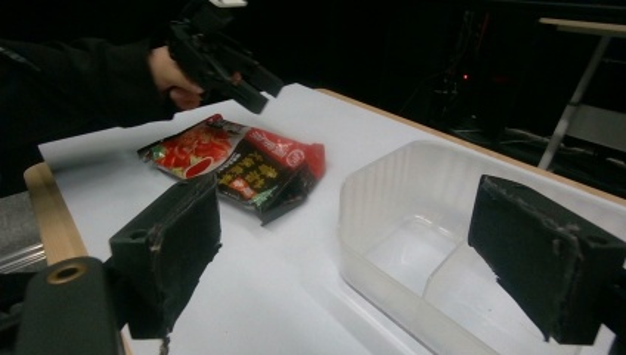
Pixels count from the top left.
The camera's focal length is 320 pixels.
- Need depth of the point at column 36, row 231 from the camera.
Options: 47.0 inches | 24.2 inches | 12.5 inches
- 47.0 inches
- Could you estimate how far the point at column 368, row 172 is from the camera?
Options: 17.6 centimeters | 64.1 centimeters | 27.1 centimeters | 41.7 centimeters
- 27.1 centimeters
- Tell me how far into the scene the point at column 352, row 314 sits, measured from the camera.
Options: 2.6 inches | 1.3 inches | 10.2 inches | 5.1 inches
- 10.2 inches
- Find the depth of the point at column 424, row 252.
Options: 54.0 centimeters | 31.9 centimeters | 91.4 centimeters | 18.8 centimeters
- 31.9 centimeters
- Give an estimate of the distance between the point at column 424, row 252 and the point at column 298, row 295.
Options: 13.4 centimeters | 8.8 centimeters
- 13.4 centimeters
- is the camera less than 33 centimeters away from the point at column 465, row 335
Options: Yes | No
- Yes
